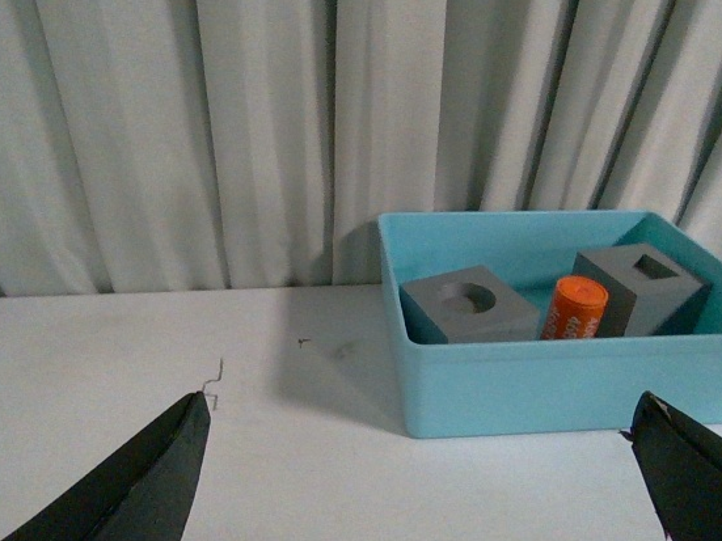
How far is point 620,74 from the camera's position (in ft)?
1.724

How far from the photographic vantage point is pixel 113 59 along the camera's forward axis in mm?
468

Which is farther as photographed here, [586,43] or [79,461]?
[586,43]

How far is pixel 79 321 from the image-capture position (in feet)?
1.870

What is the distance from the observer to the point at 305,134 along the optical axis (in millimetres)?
534

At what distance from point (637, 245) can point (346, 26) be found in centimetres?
37.6

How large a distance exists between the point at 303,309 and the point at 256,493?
24.4 centimetres

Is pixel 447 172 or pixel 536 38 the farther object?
pixel 447 172

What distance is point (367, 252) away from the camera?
614 mm

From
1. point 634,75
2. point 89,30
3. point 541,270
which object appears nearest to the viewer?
point 89,30

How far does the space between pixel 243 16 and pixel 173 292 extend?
12.59 inches

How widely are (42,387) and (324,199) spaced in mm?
330

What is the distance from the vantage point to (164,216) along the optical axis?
1.848 ft

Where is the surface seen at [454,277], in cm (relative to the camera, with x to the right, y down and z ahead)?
(8.8, 0.6, 49.4)

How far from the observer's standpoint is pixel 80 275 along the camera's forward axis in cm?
60.3

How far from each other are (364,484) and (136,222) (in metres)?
0.366

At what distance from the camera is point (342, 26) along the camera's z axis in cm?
47.7

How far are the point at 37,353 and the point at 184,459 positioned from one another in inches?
20.83

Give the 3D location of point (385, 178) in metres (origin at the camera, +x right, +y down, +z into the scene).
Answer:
(0.026, -0.097, 0.559)

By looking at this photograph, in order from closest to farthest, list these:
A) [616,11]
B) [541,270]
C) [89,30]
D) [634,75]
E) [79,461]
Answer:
[79,461]
[89,30]
[616,11]
[634,75]
[541,270]

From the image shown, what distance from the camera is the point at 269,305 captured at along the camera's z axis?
0.601m

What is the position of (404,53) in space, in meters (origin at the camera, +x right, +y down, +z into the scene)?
(0.040, -0.203, 0.493)

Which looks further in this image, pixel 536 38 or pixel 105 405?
pixel 536 38
